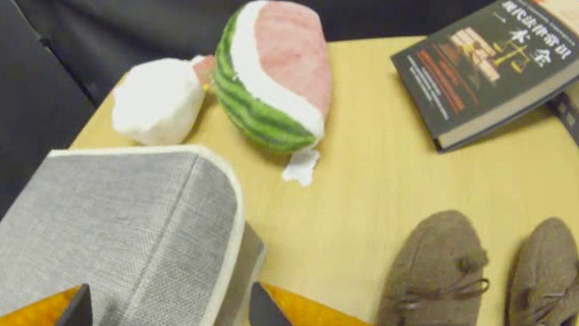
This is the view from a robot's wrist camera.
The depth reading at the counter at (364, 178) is 37 centimetres.
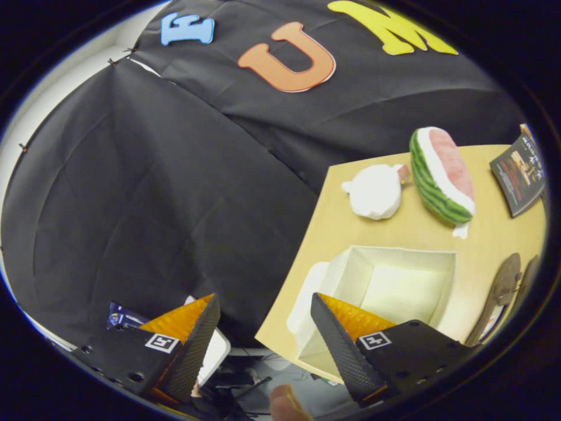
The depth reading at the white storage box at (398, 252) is 27 centimetres.
